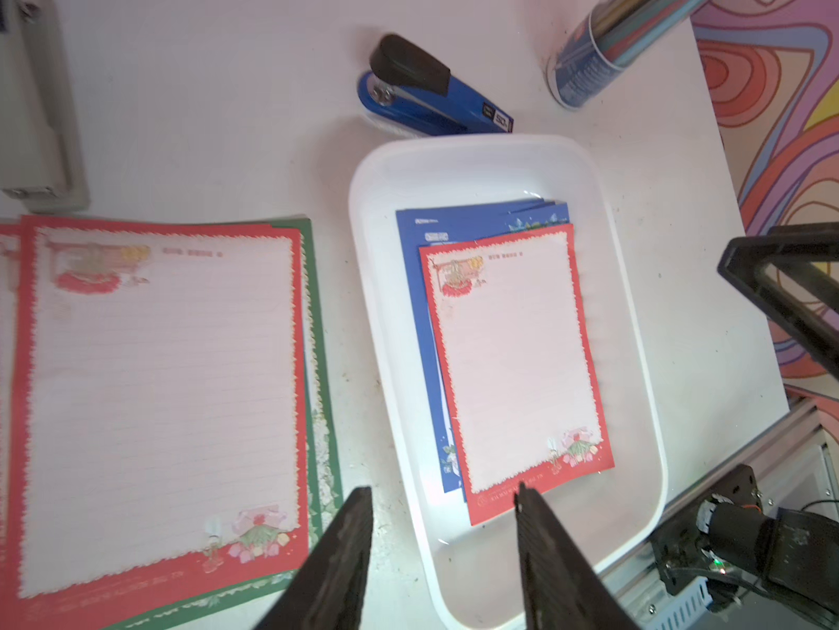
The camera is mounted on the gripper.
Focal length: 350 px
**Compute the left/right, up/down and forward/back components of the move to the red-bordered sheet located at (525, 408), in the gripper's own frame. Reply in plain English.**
It's 0.086 meters right, 0.158 meters down and 0.216 meters forward in the gripper's frame.

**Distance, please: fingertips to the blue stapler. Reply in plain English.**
Close to 0.315 meters.

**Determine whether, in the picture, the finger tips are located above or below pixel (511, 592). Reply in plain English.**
The finger tips appear above pixel (511, 592) in the picture.

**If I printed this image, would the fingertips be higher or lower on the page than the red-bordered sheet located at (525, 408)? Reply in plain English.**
The fingertips are lower in the image.

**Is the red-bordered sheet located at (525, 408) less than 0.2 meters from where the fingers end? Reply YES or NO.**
NO

